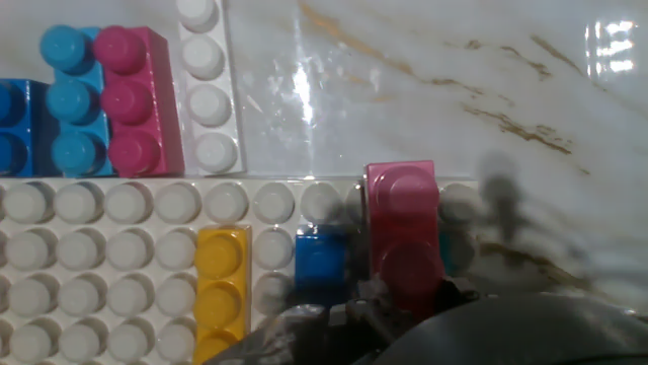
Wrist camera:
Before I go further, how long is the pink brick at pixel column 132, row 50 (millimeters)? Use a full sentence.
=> The estimate for the length of the pink brick at pixel column 132, row 50 is 89 mm.
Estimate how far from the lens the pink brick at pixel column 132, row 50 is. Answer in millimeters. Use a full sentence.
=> The picture puts the pink brick at pixel column 132, row 50 at a depth of 278 mm.
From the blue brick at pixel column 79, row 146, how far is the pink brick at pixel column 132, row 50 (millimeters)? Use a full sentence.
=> Between the blue brick at pixel column 79, row 146 and the pink brick at pixel column 132, row 50, the distance is 66 mm.
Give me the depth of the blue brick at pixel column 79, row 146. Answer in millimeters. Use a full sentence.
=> The picture puts the blue brick at pixel column 79, row 146 at a depth of 280 mm.
